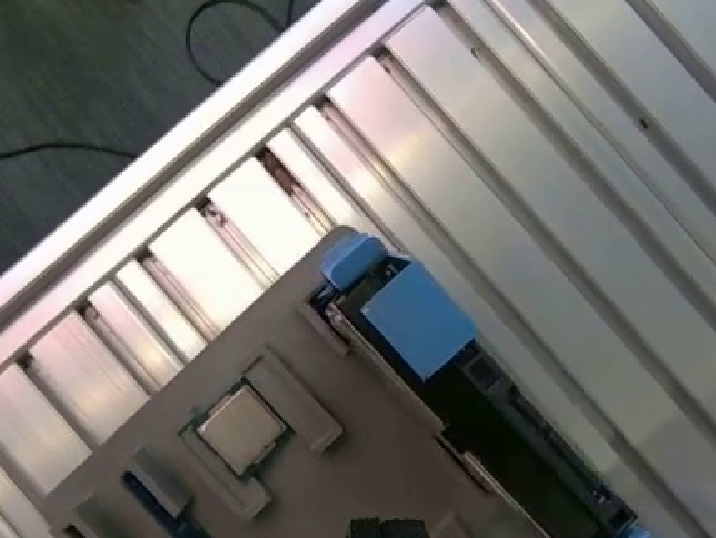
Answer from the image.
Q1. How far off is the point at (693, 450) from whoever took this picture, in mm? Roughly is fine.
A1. Approx. 337 millimetres

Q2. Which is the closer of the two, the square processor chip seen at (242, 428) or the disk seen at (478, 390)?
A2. The disk

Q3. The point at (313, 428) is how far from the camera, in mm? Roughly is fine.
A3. Approx. 315 millimetres

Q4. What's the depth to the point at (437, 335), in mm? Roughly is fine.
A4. Approx. 176 millimetres

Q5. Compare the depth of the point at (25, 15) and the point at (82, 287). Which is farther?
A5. The point at (25, 15)

